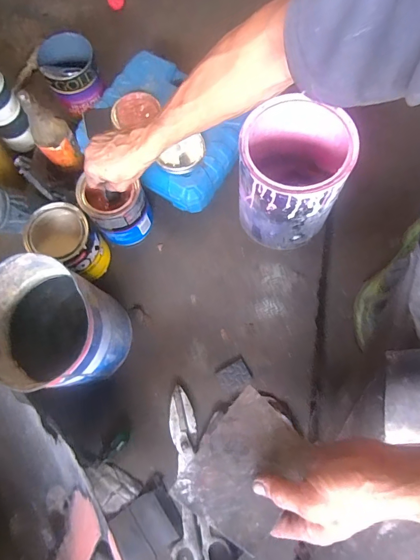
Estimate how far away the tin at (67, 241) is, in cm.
64.1
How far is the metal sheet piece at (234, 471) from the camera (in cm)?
34.0
